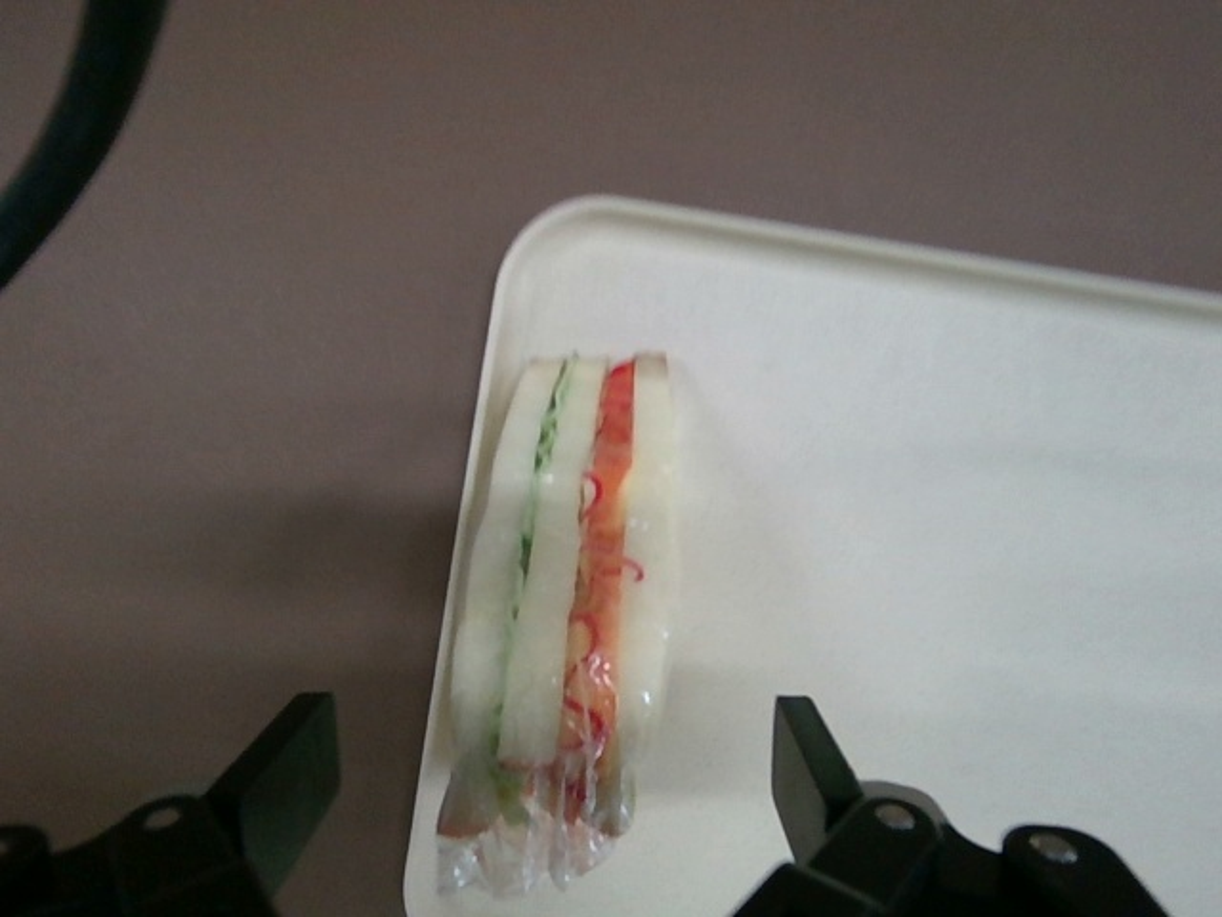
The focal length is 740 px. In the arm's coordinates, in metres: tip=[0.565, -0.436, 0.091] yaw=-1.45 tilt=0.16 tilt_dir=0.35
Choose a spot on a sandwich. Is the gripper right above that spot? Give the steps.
Sandwich: pixel (573, 614)
Going straight down, the gripper lands at: (561, 705)
Error right in the image: about 0.002 m
Error up in the image: about 0.018 m
Image right, in the arm's axes = (cos(yaw), sin(yaw)) = (cos(-1.45), sin(-1.45)) = (0.121, -0.993)
Image up, in the arm's axes = (-sin(yaw), cos(yaw)) = (0.993, 0.121)
Move = error right * image right + error up * image up = 0.002 * (0.121, -0.993) + 0.018 * (0.993, 0.121) = (0.018, 0.000) m
Goal = tip + move = (0.565, -0.436) + (0.018, 0.000) = (0.583, -0.436) m
Distance to move = sqrt(0.018^2 + 0.000^2) = 0.018 m
Lined up (within 0.02 m)? 0.018 < 0.02, so yes
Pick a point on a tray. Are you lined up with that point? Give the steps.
Tray: pixel (919, 476)
Going straight down, the gripper lands at: (561, 705)
Error right in the image: about 0.111 m
Error up in the image: about 0.047 m
Image right, in the arm's axes = (cos(yaw), sin(yaw)) = (cos(-1.45), sin(-1.45)) = (0.121, -0.993)
Image up, in the arm's axes = (-sin(yaw), cos(yaw)) = (0.993, 0.121)
Move = error right * image right + error up * image up = 0.111 * (0.121, -0.993) + 0.047 * (0.993, 0.121) = (0.060, -0.105) m
Goal = tip + move = (0.565, -0.436) + (0.060, -0.105) = (0.625, -0.541) m
Distance to move = sqrt(0.060^2 + (-0.105)^2) = 0.121 m
Lined up (within 0.02 m)? 0.121 >= 0.02, so no
